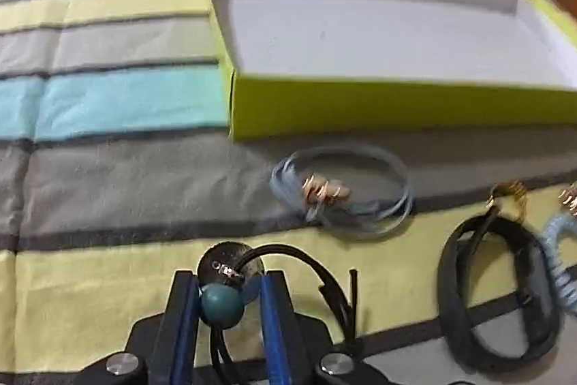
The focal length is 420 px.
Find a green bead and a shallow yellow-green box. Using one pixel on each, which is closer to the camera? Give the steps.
Green bead: at (219, 302), depth ≈ 11.6 cm
Shallow yellow-green box: at (329, 38), depth ≈ 23.2 cm
Compare the depths: 11.6 < 23.2
Closer: green bead
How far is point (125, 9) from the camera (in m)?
0.25
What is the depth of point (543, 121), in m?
0.20
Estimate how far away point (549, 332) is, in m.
0.11
